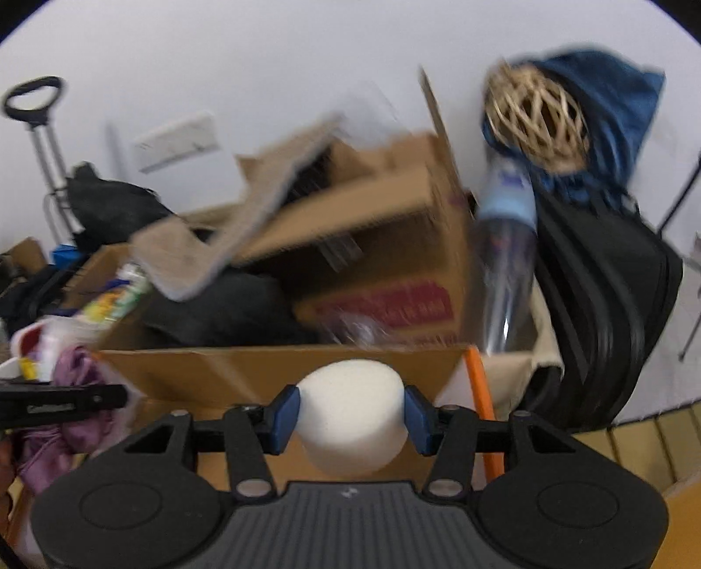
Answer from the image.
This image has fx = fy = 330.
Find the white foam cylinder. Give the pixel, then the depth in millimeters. 352,411, 120 mm
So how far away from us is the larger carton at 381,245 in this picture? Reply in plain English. The larger carton at 381,245 is at a depth of 329 mm.
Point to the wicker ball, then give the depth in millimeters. 536,118, 383 mm
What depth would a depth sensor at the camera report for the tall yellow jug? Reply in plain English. This image doesn't seem to have a tall yellow jug in it.
